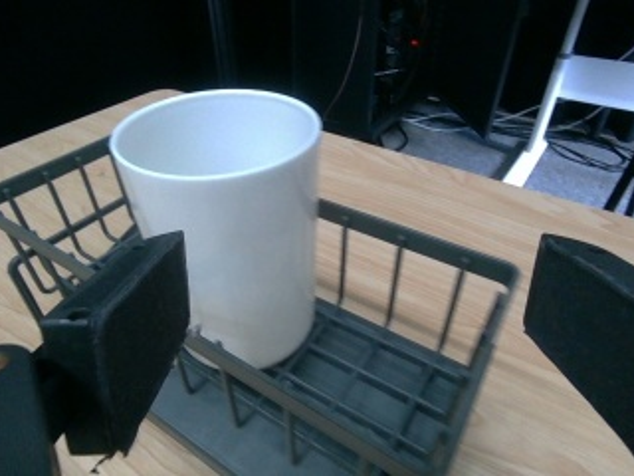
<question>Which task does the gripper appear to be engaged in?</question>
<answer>Placing or retrieving a cup</answer>
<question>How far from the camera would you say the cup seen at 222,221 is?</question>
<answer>13.1 centimetres</answer>
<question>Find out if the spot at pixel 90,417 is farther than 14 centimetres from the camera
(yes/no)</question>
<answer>No</answer>
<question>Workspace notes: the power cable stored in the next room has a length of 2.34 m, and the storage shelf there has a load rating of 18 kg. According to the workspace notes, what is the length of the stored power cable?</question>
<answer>The stored power cable has a length of 2.34 m.</answer>
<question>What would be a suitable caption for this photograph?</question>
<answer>White cup in a wire basket</answer>
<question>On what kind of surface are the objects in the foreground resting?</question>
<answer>A light wood-grain tabletop</answer>
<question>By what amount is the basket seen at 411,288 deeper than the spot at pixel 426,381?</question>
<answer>10.5 centimetres</answer>
